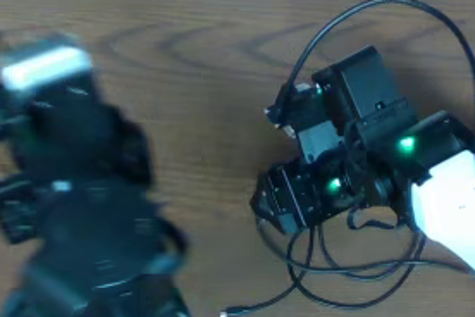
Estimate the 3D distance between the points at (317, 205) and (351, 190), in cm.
4.6
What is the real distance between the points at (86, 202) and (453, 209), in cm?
28.7
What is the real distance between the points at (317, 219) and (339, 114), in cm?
11.8
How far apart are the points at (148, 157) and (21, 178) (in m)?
0.079
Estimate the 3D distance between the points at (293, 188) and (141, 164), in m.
0.274
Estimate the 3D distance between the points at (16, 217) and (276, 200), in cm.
32.7
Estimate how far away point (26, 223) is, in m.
0.481
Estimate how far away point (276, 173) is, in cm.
75.4
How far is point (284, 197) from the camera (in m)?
0.757
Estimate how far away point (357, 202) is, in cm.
72.3
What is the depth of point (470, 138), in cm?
58.7
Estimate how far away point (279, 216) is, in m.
0.760
